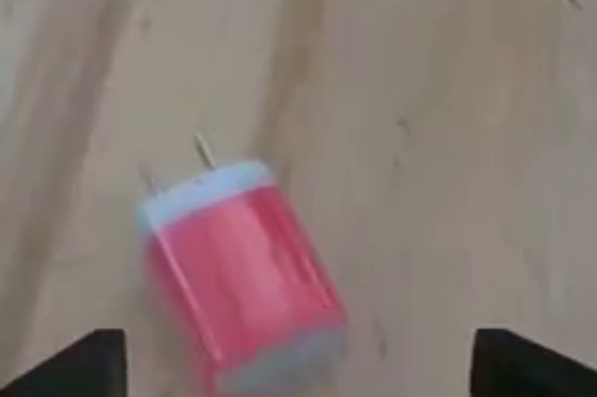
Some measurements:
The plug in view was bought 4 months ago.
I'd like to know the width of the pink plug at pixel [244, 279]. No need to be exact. 3 cm
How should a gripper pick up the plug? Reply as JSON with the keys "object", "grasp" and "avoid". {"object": "plug", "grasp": "hold the sides of the body gently", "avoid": "bending the metal prongs"}
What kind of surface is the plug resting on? The plug is resting on a light wooden surface.
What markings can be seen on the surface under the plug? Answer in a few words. Brown streaks and small dark specks
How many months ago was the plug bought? The plug was bought 4 months ago.
